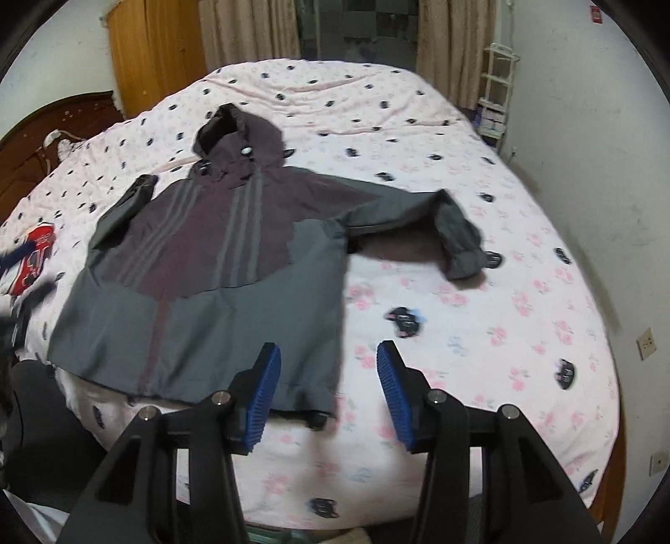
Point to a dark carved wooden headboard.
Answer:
(37, 138)

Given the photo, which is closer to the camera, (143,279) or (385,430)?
(385,430)

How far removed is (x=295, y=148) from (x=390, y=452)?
0.547m

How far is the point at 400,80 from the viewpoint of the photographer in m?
0.652

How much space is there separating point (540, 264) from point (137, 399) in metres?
0.483

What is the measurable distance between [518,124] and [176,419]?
6.659ft

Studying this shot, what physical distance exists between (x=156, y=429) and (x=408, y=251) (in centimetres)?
27.7

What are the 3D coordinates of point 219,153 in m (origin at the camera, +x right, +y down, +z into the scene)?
(-0.218, -0.259, 0.442)

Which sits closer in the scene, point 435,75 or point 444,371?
point 444,371

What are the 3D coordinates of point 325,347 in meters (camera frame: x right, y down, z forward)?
(-0.002, 0.050, 0.191)

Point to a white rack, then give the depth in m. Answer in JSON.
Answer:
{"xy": [498, 92], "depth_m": 1.157}

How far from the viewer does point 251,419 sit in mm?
70

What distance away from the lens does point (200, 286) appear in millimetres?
245

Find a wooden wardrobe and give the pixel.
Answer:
[154,50]

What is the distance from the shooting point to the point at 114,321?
21.3cm

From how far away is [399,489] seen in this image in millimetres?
135

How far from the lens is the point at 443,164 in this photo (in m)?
0.434

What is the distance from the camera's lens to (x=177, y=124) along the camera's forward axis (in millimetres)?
689

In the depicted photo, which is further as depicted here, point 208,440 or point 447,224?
point 447,224

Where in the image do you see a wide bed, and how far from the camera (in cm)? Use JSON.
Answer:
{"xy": [516, 237], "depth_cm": 28.4}

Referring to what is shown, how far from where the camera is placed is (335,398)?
0.611 ft

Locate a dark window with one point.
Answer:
(356,29)
